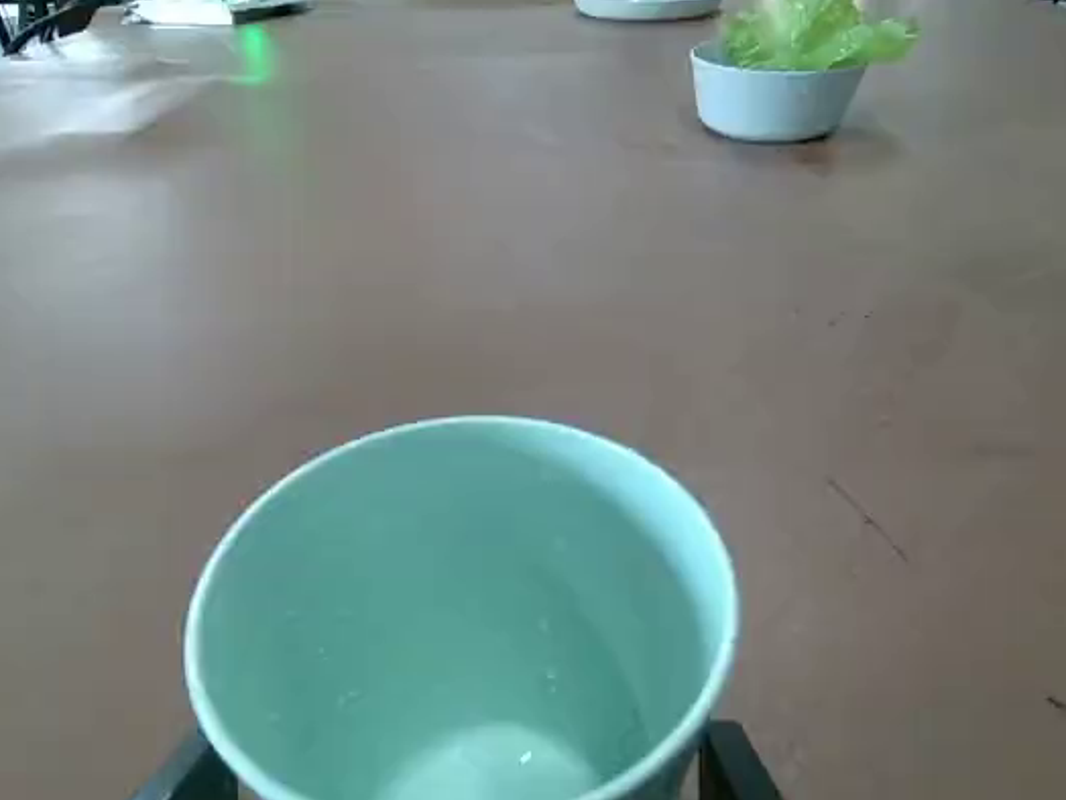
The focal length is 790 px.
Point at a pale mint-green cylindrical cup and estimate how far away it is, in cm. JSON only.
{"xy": [462, 632], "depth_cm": 15.7}
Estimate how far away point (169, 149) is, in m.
0.563
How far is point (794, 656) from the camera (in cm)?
19.6
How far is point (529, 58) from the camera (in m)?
0.772
